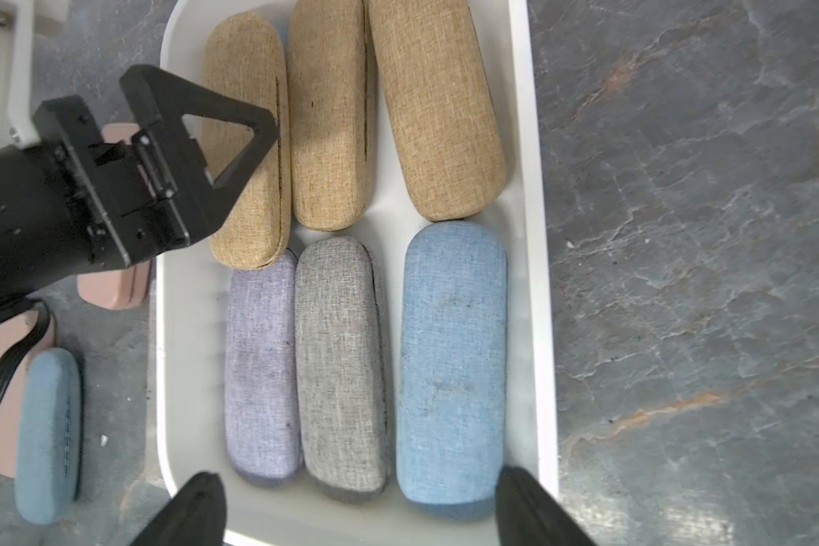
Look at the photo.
If the photo were flipped horizontally, which side would the lilac fabric case @ 264,447 be on, left or right? right
Would the lilac fabric case @ 264,447 be cut away before the middle if you cropped the photo bit by bit from its left side? yes
